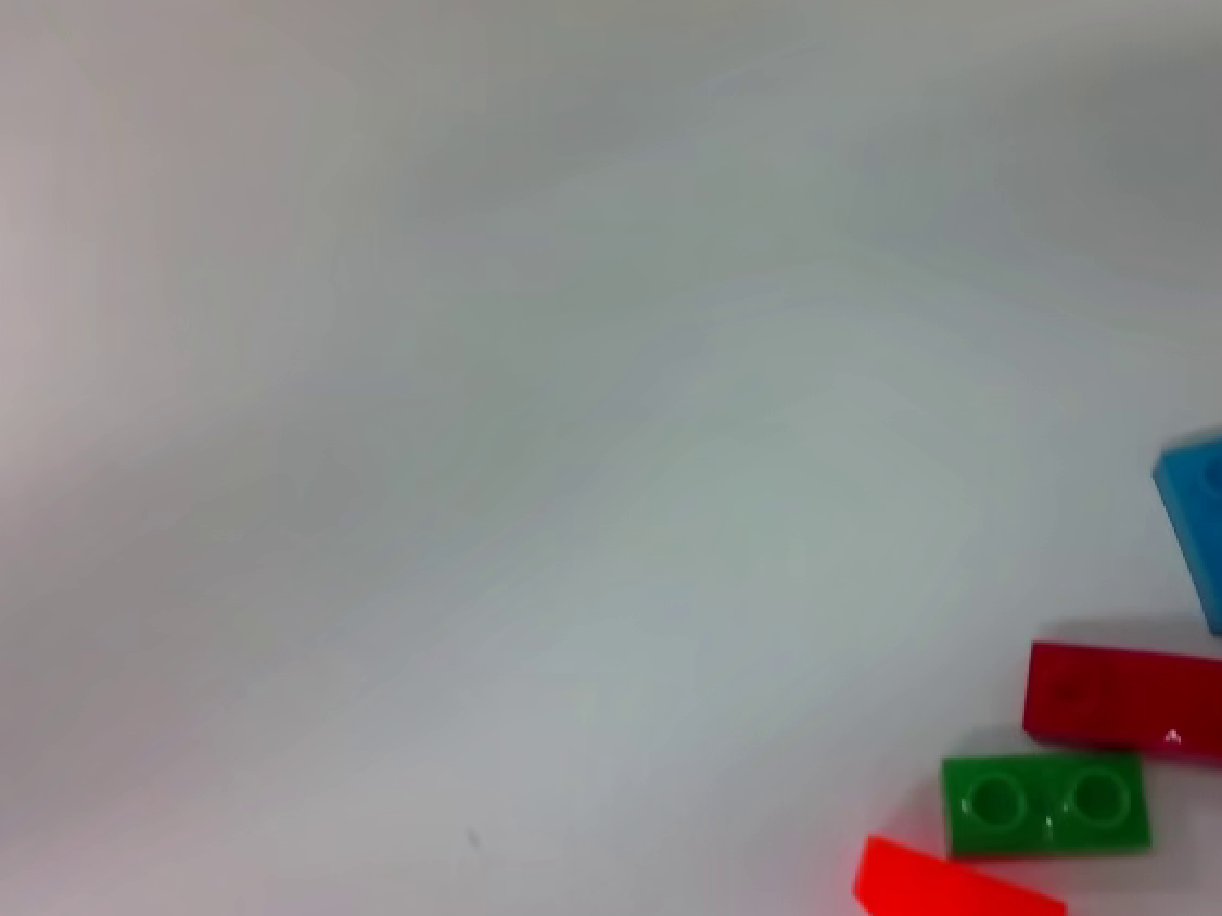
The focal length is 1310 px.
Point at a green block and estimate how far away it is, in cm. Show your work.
Location: (1045, 804)
Edges: (947, 806), (1145, 802)
Size in the image = sqrt((1145 - 947)^2 + (806 - 802)^2) = 198 px
Actual size: about 3.1 cm
Depth = focal length * actual size / size in the image = 1310 * 3.1 / 198 = 20.5 cm
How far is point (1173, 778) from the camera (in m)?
0.222
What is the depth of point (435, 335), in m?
0.271
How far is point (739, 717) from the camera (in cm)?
23.6
